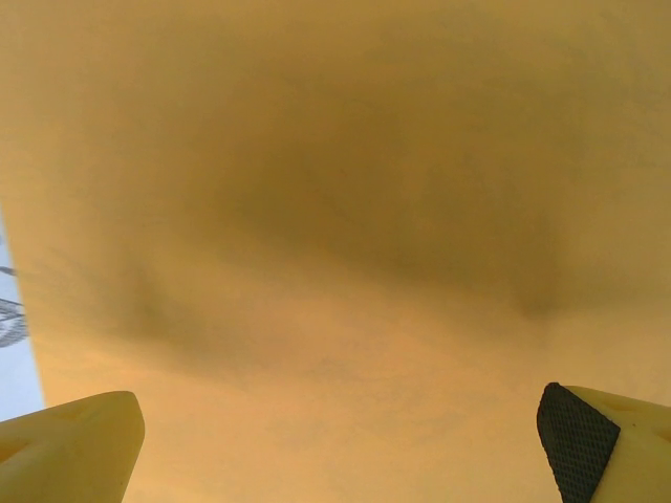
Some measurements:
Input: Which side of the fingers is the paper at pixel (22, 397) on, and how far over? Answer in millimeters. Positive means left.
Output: 91
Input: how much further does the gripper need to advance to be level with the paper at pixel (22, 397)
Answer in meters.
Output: 0.018
